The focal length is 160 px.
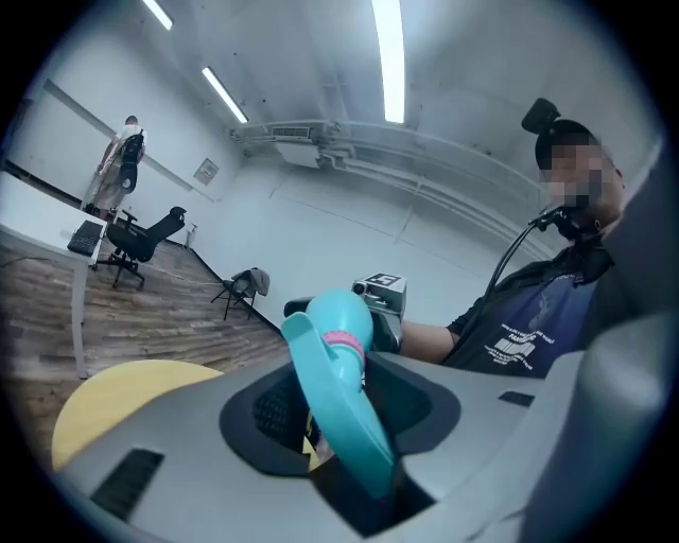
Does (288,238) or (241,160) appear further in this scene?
(241,160)

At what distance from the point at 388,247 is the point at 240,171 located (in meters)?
4.925

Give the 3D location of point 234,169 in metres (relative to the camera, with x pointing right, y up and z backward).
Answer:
(-3.248, 3.133, -3.955)

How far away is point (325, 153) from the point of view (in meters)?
2.532

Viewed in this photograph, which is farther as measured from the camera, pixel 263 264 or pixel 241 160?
pixel 241 160

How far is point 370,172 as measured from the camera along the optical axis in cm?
242.1

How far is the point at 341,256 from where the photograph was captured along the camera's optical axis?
2764 millimetres

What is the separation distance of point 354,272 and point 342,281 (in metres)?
0.268

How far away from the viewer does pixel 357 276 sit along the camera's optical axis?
2.639 metres

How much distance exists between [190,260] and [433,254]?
5.419 m

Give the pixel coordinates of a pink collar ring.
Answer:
[344, 342]

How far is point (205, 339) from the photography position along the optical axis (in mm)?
1448

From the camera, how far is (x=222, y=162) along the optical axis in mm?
3518

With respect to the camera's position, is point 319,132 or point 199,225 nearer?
point 319,132

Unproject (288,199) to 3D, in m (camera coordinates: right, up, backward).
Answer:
(-1.141, 1.549, -3.277)

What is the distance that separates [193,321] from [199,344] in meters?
0.433

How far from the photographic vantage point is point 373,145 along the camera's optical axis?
8.111ft

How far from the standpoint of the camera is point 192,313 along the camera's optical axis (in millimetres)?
1684
